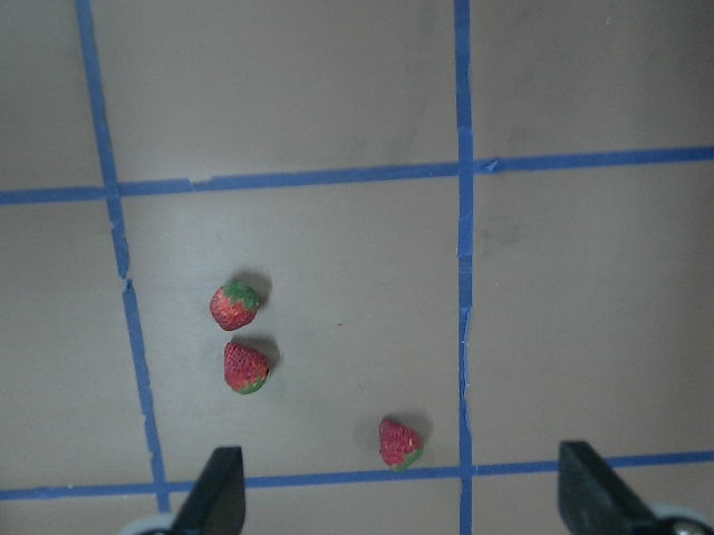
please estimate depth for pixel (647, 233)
Measured from the camera, pixel (647, 233) is 37 cm away.
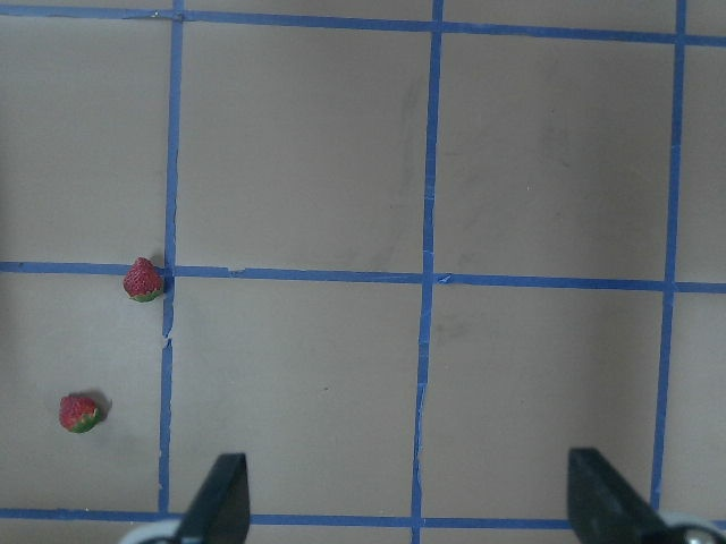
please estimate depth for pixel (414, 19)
Measured from the camera, pixel (414, 19) is 50 cm away.
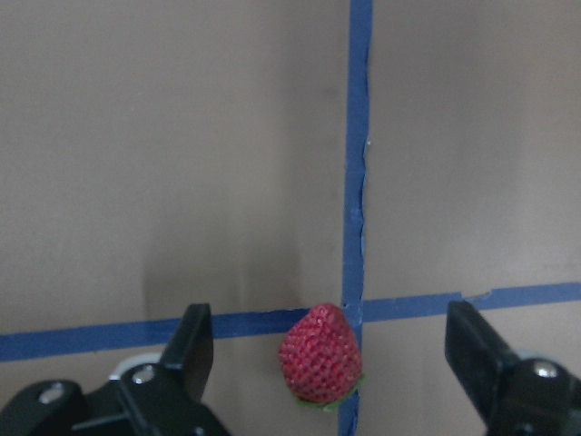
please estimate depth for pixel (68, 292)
Measured from the camera, pixel (68, 292) is 15 cm away.
